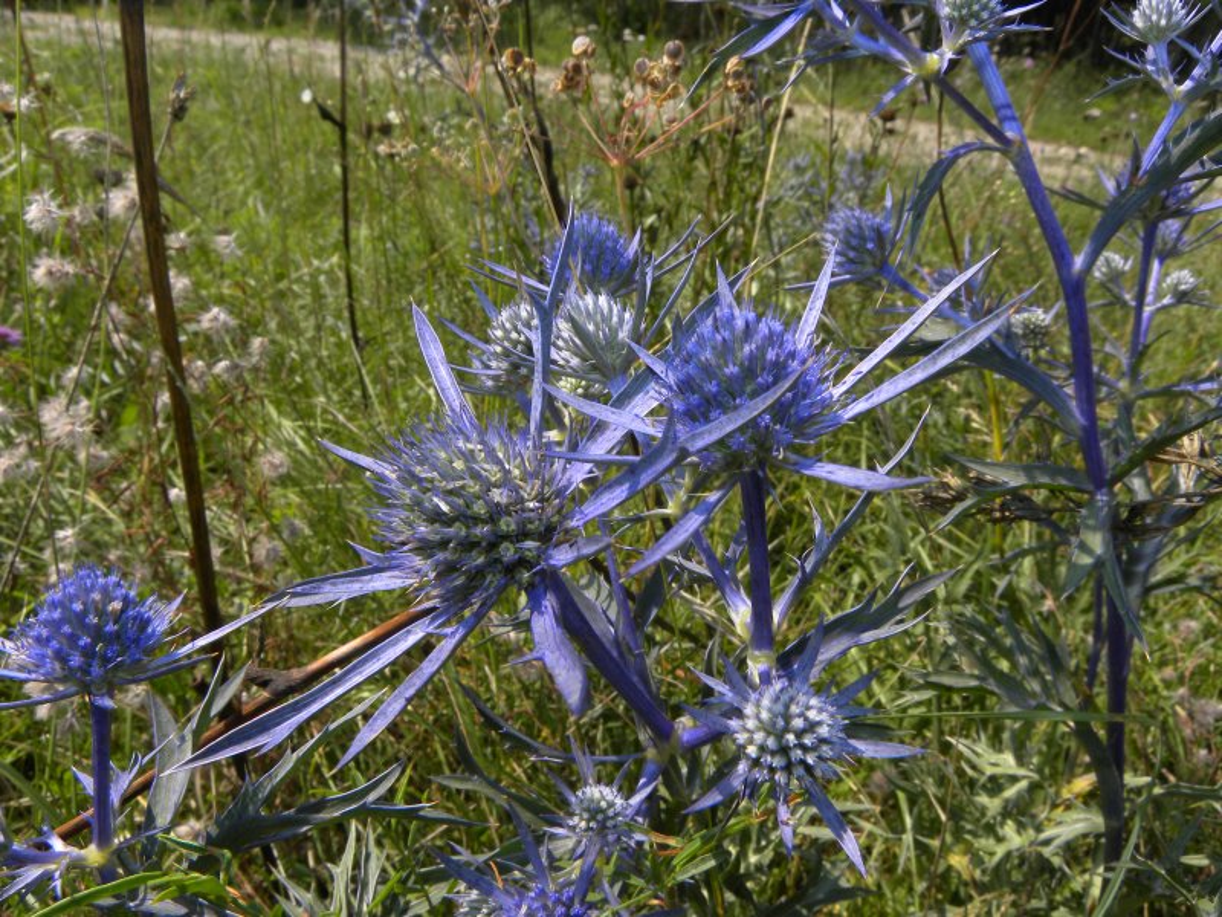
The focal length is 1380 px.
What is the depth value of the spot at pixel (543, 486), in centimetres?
23.3
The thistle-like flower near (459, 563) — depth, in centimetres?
22.6
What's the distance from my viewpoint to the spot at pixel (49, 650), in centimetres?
24.6
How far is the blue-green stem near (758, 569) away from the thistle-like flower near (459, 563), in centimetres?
5.1
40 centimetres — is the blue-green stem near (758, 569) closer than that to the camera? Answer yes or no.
yes
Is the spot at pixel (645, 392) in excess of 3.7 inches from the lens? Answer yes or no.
yes
